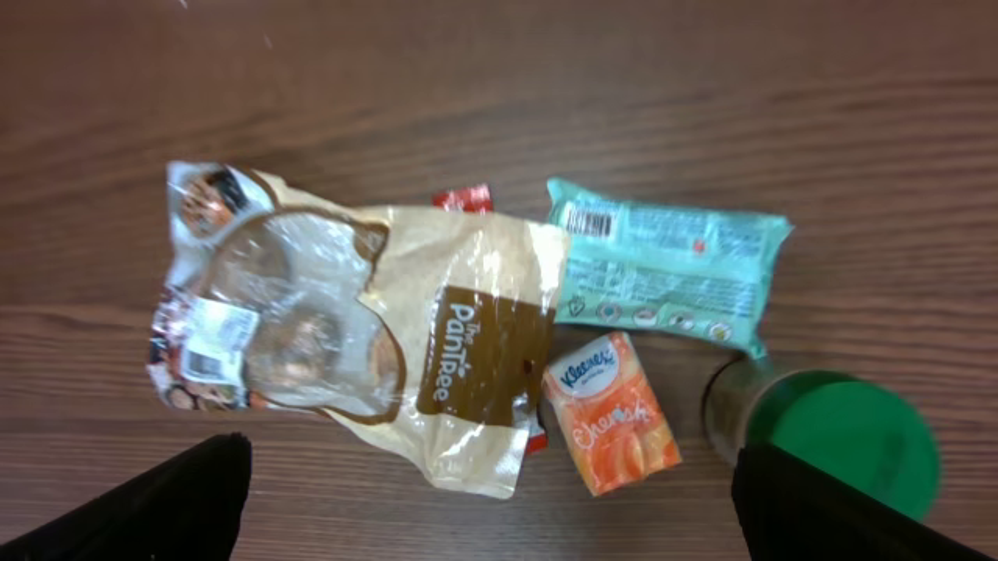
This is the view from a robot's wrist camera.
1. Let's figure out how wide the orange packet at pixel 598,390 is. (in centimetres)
Around 5.0 cm
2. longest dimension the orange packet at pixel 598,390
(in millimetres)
Around 75 mm
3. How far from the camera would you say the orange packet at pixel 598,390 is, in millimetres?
Around 265 mm
